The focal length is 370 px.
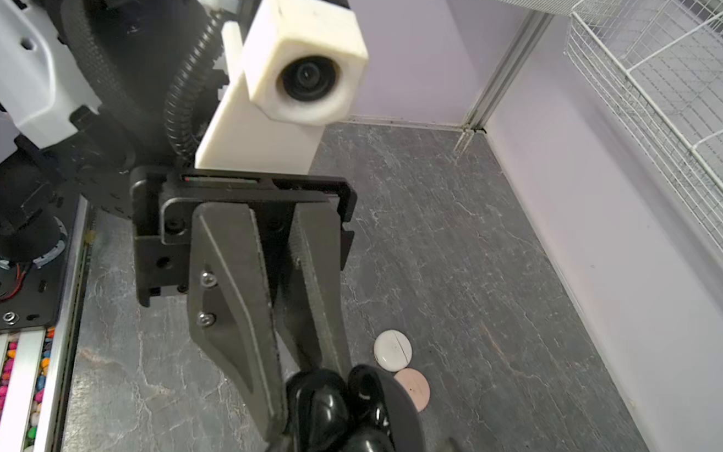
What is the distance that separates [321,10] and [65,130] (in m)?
0.168

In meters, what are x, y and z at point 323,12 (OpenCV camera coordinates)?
(-0.012, -0.062, 0.121)

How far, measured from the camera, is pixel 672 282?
521 millimetres

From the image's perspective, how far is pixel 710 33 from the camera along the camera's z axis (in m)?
0.477

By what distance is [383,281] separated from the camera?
54.3 centimetres

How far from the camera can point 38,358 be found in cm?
37.3

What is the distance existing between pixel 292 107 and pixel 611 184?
63.9 centimetres

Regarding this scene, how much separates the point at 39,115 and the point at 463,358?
0.495 metres

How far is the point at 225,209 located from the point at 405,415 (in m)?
0.098

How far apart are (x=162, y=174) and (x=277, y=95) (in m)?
0.068

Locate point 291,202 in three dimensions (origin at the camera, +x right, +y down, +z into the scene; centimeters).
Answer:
(-3.1, -0.9, 16.6)

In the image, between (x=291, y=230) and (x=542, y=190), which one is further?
(x=542, y=190)

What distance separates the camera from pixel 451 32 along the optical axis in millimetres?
703

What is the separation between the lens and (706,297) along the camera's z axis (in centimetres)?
48.3

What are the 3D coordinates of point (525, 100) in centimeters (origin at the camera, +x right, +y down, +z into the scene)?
(33.3, -23.5, 77.2)

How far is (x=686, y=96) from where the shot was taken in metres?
0.502

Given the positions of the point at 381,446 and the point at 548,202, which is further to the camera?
the point at 548,202

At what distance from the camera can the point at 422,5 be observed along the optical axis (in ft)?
2.135

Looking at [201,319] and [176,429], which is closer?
[201,319]

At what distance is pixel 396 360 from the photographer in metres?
0.459

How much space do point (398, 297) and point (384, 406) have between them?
0.425 metres

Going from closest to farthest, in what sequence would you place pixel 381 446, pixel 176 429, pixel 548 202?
1. pixel 381 446
2. pixel 176 429
3. pixel 548 202

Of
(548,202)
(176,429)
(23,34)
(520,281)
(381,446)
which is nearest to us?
(381,446)
